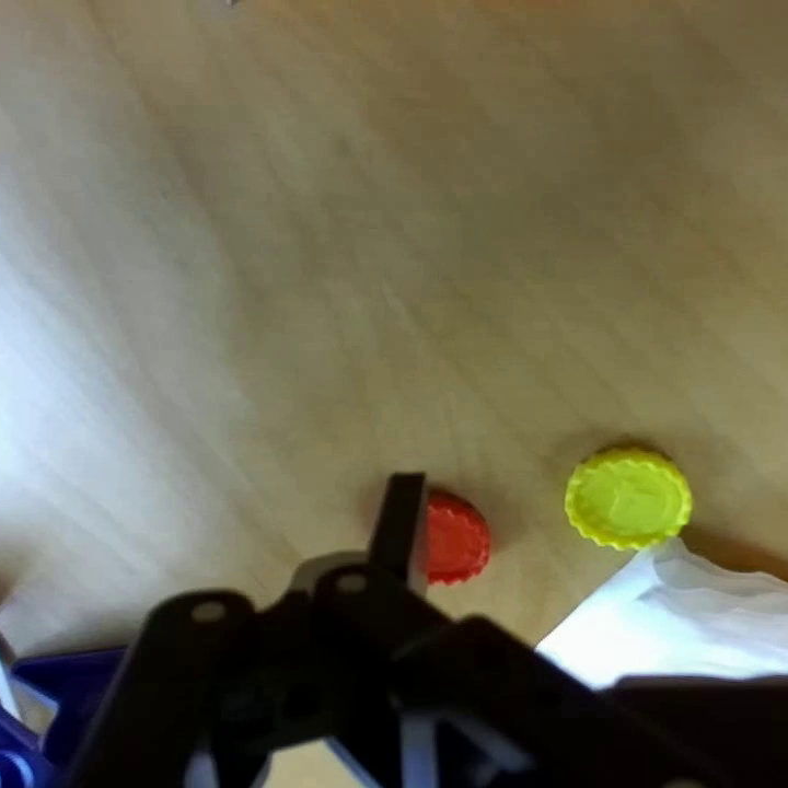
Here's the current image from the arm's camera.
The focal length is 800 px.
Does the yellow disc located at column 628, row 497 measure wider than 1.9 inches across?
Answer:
No
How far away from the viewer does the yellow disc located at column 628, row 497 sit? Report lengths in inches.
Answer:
8.1 inches
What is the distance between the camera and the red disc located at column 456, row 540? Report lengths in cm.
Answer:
22.4 centimetres
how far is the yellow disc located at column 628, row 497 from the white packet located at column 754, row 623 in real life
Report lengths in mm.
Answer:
47 millimetres
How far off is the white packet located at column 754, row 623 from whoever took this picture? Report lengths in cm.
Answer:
20.9 centimetres
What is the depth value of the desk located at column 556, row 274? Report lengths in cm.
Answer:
17.5 centimetres
